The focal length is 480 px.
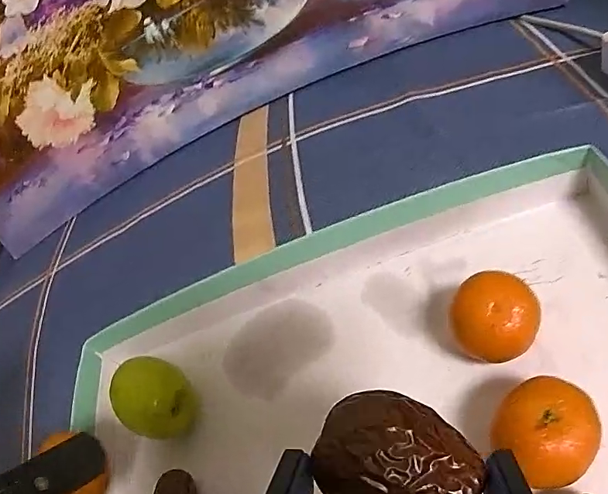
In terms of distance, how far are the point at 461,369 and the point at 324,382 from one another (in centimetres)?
6.1

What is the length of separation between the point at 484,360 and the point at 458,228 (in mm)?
73

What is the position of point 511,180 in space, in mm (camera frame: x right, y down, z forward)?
(93, -34, 202)

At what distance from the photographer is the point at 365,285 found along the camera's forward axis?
8.93 inches

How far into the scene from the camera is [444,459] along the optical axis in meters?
0.095

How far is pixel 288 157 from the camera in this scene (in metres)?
0.314

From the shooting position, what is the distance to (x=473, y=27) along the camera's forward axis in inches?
13.62

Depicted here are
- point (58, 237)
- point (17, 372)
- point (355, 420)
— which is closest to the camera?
point (355, 420)

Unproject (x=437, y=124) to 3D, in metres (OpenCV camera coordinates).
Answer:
(0.079, -0.078, 0.281)

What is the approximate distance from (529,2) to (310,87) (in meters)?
0.195

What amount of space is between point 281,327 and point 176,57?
25.0 centimetres

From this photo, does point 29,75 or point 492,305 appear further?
point 29,75

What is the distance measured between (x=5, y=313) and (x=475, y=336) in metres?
0.427

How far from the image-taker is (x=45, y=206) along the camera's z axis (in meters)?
0.423

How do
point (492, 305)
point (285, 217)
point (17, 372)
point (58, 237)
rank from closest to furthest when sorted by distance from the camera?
point (492, 305)
point (285, 217)
point (17, 372)
point (58, 237)

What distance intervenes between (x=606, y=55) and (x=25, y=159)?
0.478m

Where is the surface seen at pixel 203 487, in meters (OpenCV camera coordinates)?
(-0.051, 0.108, 0.198)

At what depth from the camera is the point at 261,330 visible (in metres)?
0.238

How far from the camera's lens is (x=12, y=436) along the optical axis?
0.290m

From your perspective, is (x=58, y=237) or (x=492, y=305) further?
(x=58, y=237)

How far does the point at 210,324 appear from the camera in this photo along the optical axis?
25.4 cm

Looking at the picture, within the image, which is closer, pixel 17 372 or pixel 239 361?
pixel 239 361

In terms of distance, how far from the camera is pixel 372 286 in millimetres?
224
